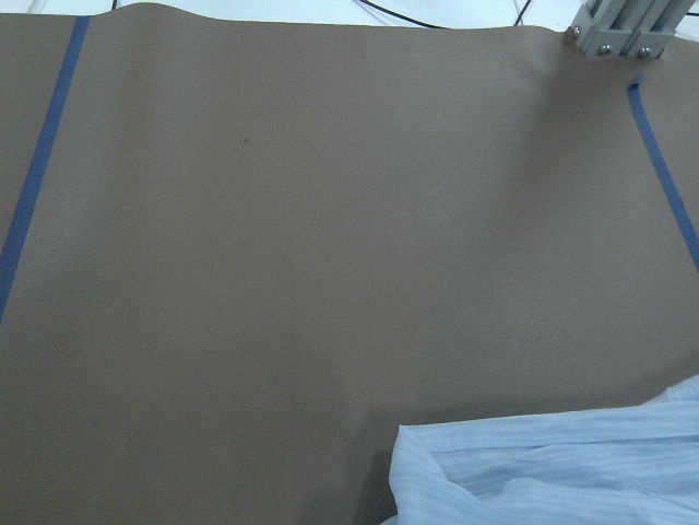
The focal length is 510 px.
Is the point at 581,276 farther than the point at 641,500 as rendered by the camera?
Yes

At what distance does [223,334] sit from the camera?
0.859 feet

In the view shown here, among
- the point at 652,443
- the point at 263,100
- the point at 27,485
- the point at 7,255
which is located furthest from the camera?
the point at 263,100

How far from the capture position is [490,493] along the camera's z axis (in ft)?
0.766

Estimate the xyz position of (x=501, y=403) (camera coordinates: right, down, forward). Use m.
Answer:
(0.077, 0.070, 0.258)

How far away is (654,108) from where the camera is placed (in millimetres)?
371

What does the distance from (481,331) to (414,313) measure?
37mm

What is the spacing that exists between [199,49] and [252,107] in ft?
0.218

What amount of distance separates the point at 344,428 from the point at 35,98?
28.4cm

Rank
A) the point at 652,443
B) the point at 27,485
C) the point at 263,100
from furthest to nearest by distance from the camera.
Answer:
the point at 263,100, the point at 652,443, the point at 27,485

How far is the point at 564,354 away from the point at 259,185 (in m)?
0.199

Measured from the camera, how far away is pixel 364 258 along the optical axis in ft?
0.954

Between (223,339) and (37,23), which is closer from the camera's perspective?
(223,339)

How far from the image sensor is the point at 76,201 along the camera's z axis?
291 millimetres

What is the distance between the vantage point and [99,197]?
0.294m

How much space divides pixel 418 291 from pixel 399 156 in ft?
0.316

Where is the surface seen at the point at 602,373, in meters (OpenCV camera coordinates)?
(0.134, 0.057, 0.270)

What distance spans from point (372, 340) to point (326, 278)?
44mm

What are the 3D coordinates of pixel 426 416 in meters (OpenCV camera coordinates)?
(0.038, 0.074, 0.252)

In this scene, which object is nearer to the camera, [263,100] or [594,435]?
[594,435]

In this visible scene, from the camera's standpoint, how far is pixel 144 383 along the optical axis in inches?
9.71

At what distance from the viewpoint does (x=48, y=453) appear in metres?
0.228

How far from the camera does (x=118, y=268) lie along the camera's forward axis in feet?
0.898
